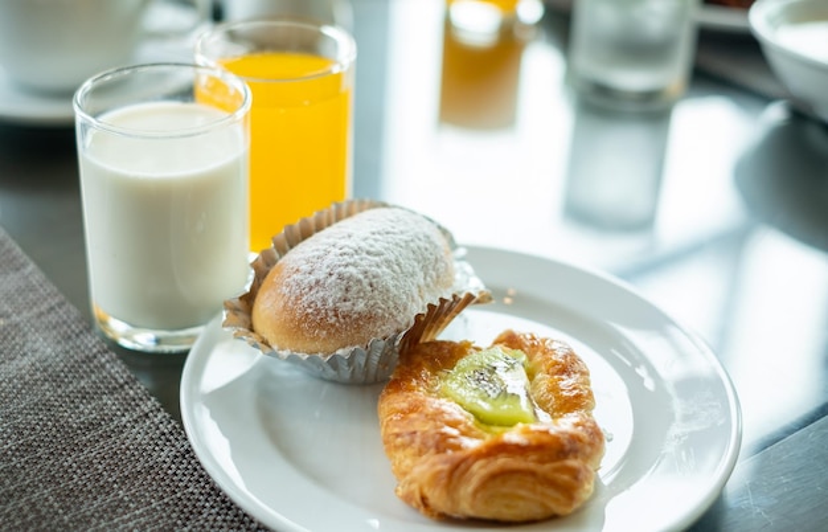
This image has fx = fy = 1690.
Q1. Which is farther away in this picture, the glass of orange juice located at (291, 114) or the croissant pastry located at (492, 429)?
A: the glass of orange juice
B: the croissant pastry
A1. A: the glass of orange juice

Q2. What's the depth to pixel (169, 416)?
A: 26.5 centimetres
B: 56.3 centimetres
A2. B: 56.3 centimetres

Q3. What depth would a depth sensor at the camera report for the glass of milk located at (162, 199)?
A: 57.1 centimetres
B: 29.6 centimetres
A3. A: 57.1 centimetres

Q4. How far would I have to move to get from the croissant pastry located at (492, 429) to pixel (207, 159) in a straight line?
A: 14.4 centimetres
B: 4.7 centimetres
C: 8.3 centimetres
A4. A: 14.4 centimetres

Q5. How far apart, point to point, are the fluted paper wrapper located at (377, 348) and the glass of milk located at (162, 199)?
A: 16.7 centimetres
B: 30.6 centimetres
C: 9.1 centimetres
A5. C: 9.1 centimetres

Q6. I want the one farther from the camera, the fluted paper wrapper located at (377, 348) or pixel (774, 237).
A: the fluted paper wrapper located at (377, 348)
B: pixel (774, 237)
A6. B: pixel (774, 237)

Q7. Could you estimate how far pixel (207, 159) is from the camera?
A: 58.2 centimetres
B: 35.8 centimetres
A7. A: 58.2 centimetres

